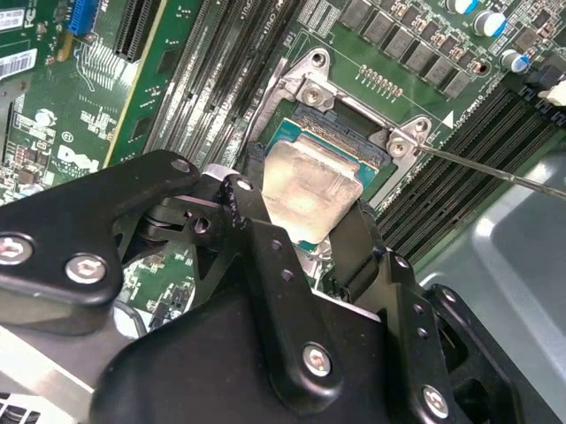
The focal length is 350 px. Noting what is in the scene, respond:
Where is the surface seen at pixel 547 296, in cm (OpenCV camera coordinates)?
(11.0, 3.6, 14.4)

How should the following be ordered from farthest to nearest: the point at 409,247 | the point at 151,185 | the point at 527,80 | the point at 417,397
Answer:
the point at 409,247, the point at 527,80, the point at 151,185, the point at 417,397

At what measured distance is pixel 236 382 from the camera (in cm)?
5.8

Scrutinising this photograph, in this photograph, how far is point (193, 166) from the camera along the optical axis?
0.357ft

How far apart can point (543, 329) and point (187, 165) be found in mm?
151

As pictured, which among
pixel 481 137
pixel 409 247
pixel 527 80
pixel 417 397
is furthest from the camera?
pixel 409 247

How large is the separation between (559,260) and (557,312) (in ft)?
0.074

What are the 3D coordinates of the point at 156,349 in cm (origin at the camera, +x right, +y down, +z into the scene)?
(-2.0, 2.3, 5.7)

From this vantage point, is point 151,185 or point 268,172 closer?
point 151,185

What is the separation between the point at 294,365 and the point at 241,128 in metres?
0.120

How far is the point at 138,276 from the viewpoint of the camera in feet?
0.702

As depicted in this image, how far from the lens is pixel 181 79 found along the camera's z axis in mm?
145

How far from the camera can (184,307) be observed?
0.752 feet

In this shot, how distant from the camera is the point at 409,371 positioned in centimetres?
7.1

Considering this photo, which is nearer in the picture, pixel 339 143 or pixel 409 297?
pixel 409 297

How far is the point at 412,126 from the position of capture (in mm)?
158

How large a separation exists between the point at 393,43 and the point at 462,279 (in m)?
0.123

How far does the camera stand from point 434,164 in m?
0.165

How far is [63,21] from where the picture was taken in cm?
12.2

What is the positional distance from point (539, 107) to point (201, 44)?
0.138m

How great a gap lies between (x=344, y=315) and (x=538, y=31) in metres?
0.137

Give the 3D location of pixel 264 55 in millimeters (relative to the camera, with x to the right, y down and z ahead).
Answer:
(-7, -63, 141)

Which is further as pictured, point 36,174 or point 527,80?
point 36,174
